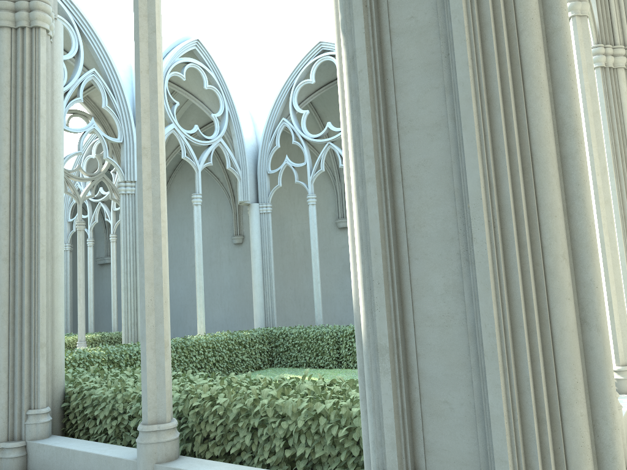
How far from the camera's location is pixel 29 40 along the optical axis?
14.5 ft

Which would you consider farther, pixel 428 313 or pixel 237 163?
pixel 237 163

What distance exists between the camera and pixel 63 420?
14.3 ft

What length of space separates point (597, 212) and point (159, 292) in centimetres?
359

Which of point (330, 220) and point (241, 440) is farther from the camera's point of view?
point (330, 220)

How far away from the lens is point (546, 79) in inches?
80.6

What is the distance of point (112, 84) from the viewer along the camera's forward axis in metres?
10.7

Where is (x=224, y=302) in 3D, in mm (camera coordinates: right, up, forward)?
(-3337, -2512, 20342)

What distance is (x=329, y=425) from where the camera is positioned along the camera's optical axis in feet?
9.66

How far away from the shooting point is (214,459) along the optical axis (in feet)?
11.7

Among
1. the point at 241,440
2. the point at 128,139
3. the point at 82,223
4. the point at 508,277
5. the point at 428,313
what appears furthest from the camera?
the point at 82,223

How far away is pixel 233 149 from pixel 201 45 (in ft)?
8.47

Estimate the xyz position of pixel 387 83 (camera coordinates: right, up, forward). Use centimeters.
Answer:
(30, 63, 224)

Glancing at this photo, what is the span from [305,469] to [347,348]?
790 cm

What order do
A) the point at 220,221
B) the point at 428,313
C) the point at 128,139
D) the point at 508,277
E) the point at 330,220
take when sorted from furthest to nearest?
the point at 220,221 > the point at 330,220 > the point at 128,139 > the point at 428,313 > the point at 508,277

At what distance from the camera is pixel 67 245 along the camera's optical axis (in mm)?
19128

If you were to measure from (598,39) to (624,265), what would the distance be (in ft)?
8.16

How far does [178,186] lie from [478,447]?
842 inches

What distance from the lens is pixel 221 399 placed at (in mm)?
3419

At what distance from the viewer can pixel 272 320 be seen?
44.6ft

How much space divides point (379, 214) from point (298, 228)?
647 inches

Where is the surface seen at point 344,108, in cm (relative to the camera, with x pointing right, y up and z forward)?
(15, 61, 261)

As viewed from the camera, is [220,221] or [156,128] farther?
[220,221]
